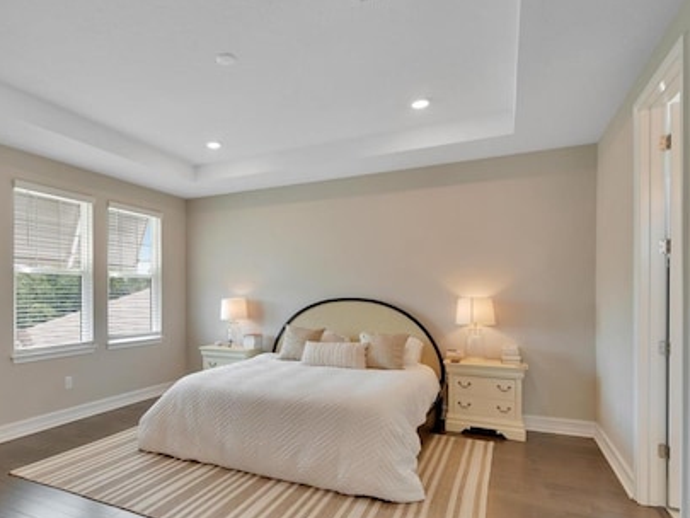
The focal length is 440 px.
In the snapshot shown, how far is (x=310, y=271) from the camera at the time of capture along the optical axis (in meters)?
5.09

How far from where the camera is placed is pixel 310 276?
5.08 metres

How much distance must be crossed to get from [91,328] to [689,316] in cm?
461

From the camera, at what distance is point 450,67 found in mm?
3146

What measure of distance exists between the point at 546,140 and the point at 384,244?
1.66 meters

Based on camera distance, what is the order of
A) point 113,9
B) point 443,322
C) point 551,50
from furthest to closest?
point 443,322, point 551,50, point 113,9

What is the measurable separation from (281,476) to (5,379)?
2.61 meters

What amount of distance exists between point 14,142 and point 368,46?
2976 mm

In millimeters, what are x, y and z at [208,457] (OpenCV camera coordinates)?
(-988, 1435, 2964)

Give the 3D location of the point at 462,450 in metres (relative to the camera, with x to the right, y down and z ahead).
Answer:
(0.90, 1.54, 3.62)

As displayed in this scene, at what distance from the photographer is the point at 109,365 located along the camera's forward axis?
4363mm

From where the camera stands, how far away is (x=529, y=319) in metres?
4.40

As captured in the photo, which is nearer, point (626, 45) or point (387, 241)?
point (626, 45)

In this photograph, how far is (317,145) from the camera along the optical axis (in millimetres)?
4538

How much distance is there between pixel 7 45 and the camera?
2411 millimetres

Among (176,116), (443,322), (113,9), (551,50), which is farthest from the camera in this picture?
(443,322)

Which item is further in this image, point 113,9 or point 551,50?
point 551,50

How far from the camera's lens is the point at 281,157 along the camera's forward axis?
4682 mm

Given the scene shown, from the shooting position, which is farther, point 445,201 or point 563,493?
point 445,201

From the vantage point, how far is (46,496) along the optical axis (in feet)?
7.73

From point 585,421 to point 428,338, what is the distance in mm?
1453

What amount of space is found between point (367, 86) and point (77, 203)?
3.06 meters

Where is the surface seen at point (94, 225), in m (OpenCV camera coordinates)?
(-2.64, -0.35, 4.28)
